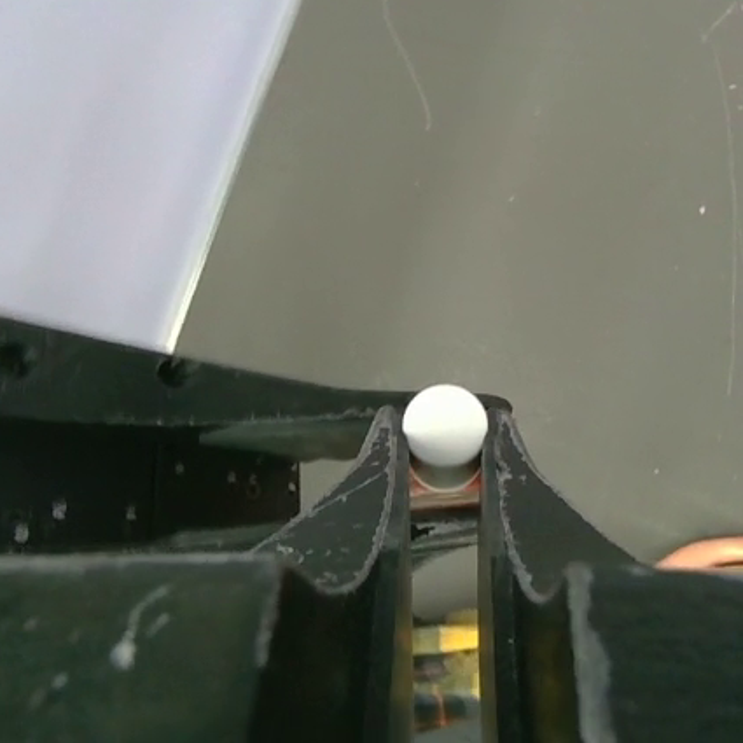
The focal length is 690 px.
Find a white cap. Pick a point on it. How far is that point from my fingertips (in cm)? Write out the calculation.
Where the fingertips would meet: at (452, 422), depth ~ 14.9 cm
White cap: at (444, 415), depth ~ 12.7 cm
Ahead = object depth - fingertip depth = 12.7 - 14.9 = -2.2 cm
Right of the fingertips ~ -0.1 cm
Down from the fingertips ~ -0.4 cm
Distance = sqrt(ahead**2 + right**2 + down**2) = sqrt((-2.2)**2 + (-0.1)**2 + (-0.4)**2) = 2.2 cm
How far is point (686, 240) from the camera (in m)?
0.56
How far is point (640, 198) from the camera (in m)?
0.58
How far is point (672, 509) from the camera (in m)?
0.52
